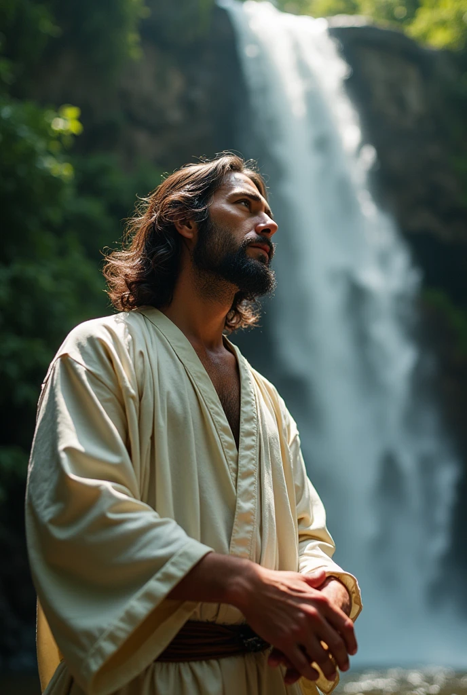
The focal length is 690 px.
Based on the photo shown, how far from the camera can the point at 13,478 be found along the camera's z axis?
26.0ft

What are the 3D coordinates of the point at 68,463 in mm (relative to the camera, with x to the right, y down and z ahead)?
(-367, 260, 1536)

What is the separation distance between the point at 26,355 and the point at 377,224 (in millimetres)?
9840

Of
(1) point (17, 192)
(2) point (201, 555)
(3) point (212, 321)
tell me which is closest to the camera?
(2) point (201, 555)

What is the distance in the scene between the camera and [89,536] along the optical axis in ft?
4.88

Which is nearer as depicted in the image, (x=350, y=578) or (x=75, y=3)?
(x=350, y=578)

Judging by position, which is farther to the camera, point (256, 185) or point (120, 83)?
point (120, 83)

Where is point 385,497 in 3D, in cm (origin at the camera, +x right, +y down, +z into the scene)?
(267, 265, 1212)

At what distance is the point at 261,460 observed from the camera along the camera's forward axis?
1.92 meters

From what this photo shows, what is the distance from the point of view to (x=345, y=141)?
1579 centimetres

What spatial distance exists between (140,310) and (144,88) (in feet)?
44.8

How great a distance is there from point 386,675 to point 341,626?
6.42m

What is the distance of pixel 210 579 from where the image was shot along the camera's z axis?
4.77 feet

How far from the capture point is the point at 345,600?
1.78m

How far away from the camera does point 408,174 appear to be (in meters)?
15.7

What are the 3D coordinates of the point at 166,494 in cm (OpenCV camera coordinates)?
(-16, 36, 168)

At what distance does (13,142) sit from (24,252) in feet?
5.33

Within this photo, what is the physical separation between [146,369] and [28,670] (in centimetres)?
691

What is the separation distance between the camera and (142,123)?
1437 cm

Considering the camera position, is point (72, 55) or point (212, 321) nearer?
point (212, 321)

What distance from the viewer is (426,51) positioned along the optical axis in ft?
55.8

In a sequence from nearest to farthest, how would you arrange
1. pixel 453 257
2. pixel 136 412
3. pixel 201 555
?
pixel 201 555
pixel 136 412
pixel 453 257

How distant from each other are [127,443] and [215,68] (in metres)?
15.5
